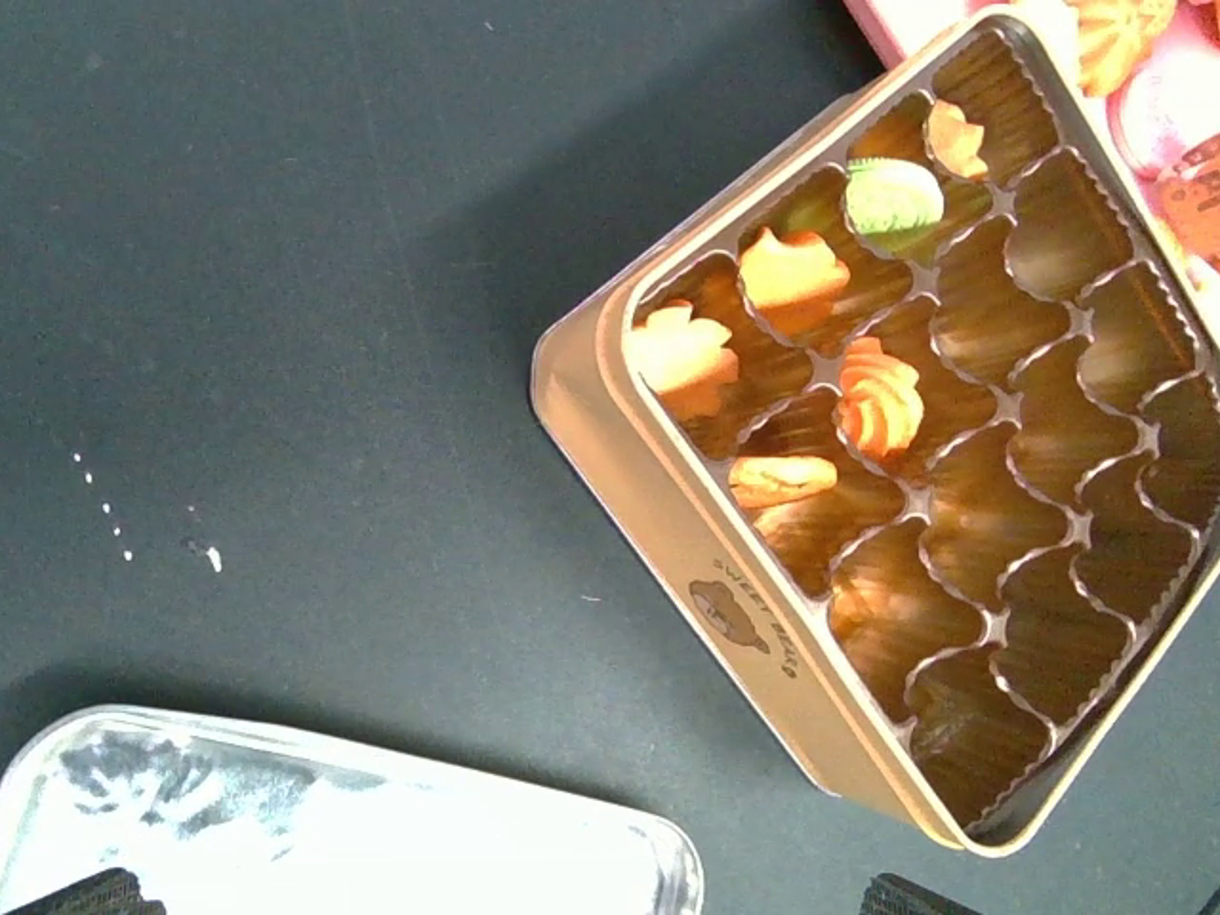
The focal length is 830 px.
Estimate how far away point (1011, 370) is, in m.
0.241
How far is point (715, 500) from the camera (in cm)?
19.3
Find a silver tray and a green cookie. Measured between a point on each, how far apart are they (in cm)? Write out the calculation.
Silver tray: at (262, 818), depth: about 20.3 cm
Green cookie: at (891, 195), depth: about 23.1 cm
Difference in the image plane: about 23.4 cm
Depth difference = 23.1 - 20.3 = 2.8 cm
Total distance = sqrt(difference in the image plane^2 + depth difference^2) = sqrt(23.4^2 + 2.8^2) = 23.6 cm
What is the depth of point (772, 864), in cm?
25.5
